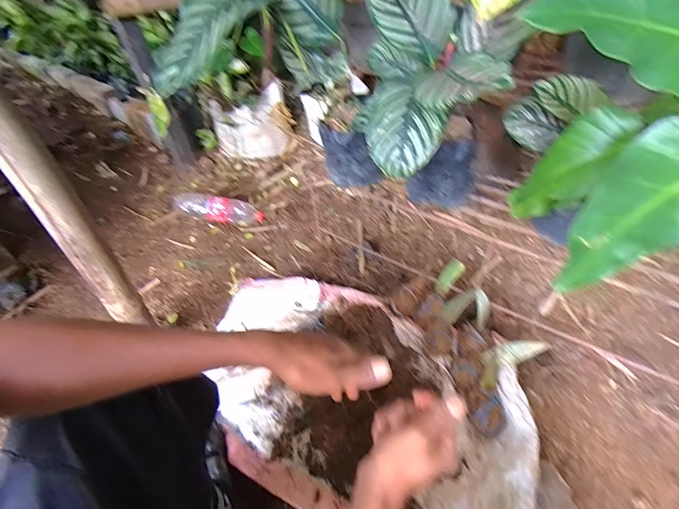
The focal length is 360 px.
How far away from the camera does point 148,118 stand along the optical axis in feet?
5.09

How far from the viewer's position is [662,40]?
1.070 ft

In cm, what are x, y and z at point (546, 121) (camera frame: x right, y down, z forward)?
(35.7, -22.9, 61.3)

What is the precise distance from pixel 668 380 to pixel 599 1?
77.4cm

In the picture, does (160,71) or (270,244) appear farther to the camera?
(270,244)

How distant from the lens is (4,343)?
0.27 meters

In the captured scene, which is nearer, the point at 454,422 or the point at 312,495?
the point at 454,422

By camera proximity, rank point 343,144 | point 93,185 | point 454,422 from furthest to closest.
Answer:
point 93,185
point 343,144
point 454,422

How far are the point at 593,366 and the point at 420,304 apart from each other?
40.7 centimetres

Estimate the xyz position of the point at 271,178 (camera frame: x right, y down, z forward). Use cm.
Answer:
(-28.5, -31.9, 150.2)

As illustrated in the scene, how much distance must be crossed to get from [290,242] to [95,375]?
92.2cm

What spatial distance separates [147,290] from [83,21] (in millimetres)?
1668

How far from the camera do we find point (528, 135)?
0.63 m

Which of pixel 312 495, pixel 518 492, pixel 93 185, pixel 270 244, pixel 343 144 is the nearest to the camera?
pixel 518 492

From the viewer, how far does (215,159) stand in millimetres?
1713

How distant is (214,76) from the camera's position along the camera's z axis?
5.375 feet

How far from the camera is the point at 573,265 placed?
0.35 m

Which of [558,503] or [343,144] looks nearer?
[558,503]

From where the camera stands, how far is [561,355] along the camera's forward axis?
2.711 feet

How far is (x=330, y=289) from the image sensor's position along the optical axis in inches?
39.52

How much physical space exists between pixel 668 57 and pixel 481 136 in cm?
97.6

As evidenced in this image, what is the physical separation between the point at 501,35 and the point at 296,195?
0.95m

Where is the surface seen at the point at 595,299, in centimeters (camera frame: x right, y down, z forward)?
(67.3, 11.9, 93.6)
